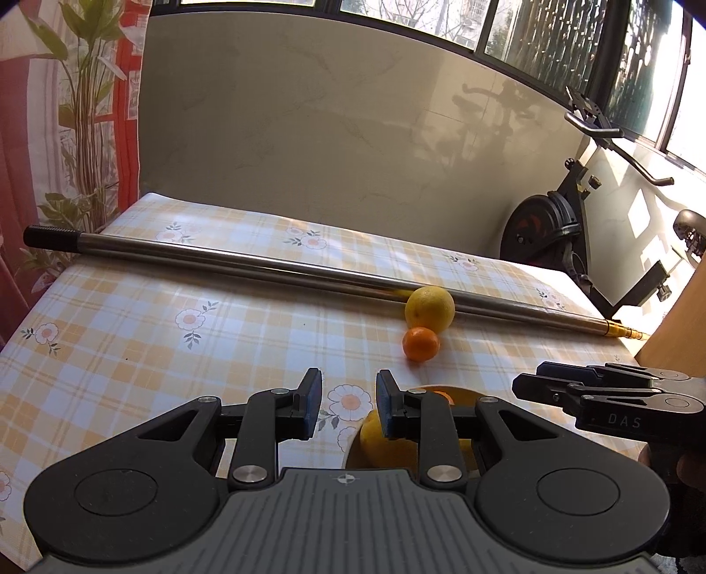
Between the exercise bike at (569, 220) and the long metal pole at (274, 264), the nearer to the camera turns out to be the long metal pole.
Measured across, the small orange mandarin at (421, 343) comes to 40 mm.
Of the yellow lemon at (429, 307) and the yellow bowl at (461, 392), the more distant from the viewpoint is the yellow lemon.
